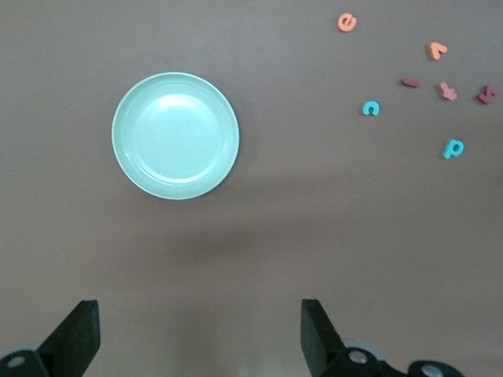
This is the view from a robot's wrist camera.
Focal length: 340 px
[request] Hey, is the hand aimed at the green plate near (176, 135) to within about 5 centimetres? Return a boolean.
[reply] false
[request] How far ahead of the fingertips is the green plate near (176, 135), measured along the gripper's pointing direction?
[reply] I'd say 0.393 metres.
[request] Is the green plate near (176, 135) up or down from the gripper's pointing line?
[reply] It's up.
